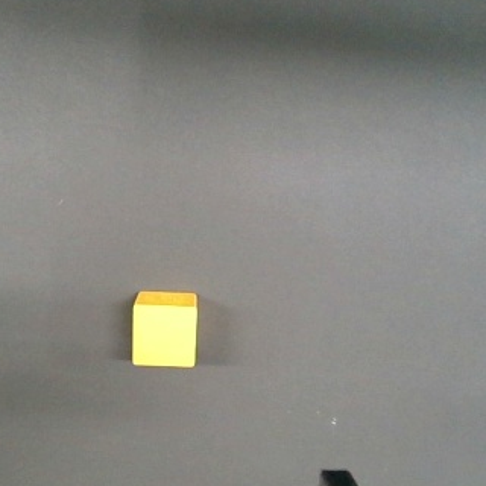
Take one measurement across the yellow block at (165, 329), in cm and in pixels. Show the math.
Real size ≈ 5.3 cm
Edge pixels: (131, 329), (198, 329)
Size in pixels = 198 - 131 = 67 px
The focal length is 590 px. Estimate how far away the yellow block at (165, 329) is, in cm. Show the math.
Distance = focal length * real size / size in pixels = 590 * 5.3 / 67 = 46.7 cm
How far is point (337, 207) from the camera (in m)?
0.494
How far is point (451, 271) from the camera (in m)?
0.504
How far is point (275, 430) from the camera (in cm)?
53.3
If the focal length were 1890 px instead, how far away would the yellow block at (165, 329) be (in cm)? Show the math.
Distance = focal length * real size / size in pixels = 1890 * 5.3 / 67 = 149.5 cm
